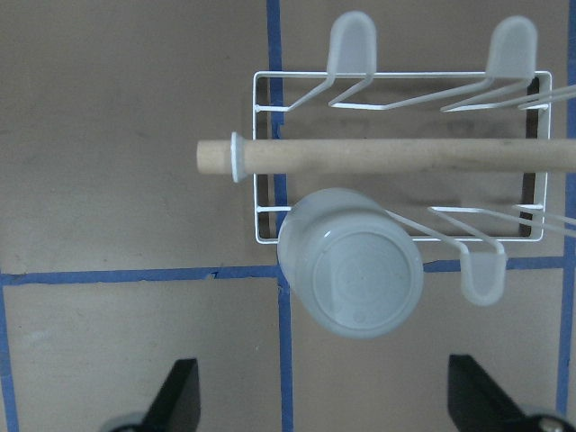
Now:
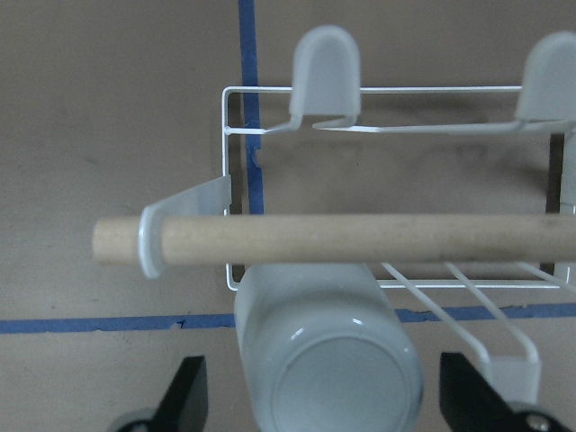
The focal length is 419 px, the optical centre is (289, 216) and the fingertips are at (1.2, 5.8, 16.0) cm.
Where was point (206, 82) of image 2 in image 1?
[239, 68]
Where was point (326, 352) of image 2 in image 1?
[351, 244]
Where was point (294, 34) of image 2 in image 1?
[313, 28]
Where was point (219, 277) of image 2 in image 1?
[248, 234]
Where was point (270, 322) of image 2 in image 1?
[310, 229]
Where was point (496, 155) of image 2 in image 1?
[481, 130]
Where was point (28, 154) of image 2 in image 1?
[87, 128]
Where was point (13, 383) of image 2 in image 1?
[68, 327]
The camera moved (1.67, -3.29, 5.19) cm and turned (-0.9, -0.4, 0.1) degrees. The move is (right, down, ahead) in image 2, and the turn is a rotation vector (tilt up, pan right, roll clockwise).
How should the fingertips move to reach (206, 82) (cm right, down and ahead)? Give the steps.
Same point in image 1: (239, 68)
Lens distortion: small
Corrected for the turn = (239, 68) rotated by (0.9, 0.4, -0.1) degrees = (241, 61)
Disparity in x = 241 - 206 = 35 px
Pixels from centre = 241 - 289 = -48 px
Depth = (focal length * move right - pixels from centre * move ahead) / disparity = (419 * 1.67 - (-48) * 5.19) / 35 = (699.73 - (-249.12)) / 35 = 948.85 / 35 = 27.1 cm
Right of the camera = (x - centre x) * depth / focal length = (206 - 289) * 27.1 / 419 = -5.4 cm
Down from the camera = (y - centre y) * depth / focal length = (82 - 216) * 27.1 / 419 = -8.7 cm
From the fingertips = (right, down, depth) - fingertips = (-5.4, -8.7, 27.1) - (1.2, 5.8, 16.0) = (-6.6, -14.5, 11.1) cm
Between the fingers? no
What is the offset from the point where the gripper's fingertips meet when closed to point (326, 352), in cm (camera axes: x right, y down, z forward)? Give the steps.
Same point in image 1: (351, 244)
Lens distortion: small
Corrected for the turn = (351, 244) rotated by (0.9, 0.4, -0.1) degrees = (354, 237)
Disparity in y = 237 - 352 = -115 px
Pixels from centre = 237 - 216 = 21 px
Depth = (focal length * move down - pixels from centre * move ahead) / disparity = (419 * (-3.29) - 21 * 5.19) / (-115) = (-1378.51 - 108.99) / (-115) = -1487.5 / (-115) = 12.9 cm
Right of the camera = (x - centre x) * depth / focal length = (326 - 289) * 12.9 / 419 = 1.1 cm
Down from the camera = (y - centre y) * depth / focal length = (352 - 216) * 12.9 / 419 = 4.2 cm
From the fingertips = (right, down, depth) - fingertips = (1.1, 4.2, 12.9) - (1.2, 5.8, 16.0) = (-0.1, -1.6, -3.1) cm
Between the fingers? no
